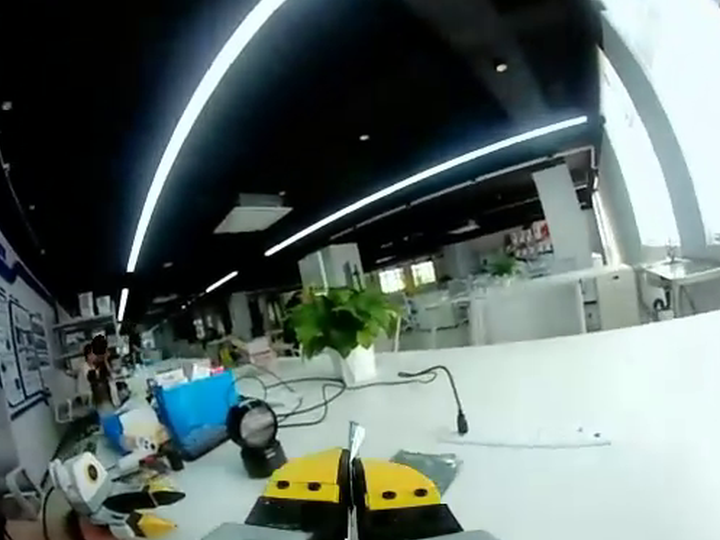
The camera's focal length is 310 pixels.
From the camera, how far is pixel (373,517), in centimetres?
It's 5.8 centimetres away.

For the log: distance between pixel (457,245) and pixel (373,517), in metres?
The distance is about 5.832 metres.

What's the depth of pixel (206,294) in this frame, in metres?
Depth: 5.520 metres.

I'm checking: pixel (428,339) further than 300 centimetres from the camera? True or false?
true

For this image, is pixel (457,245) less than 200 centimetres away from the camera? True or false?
false

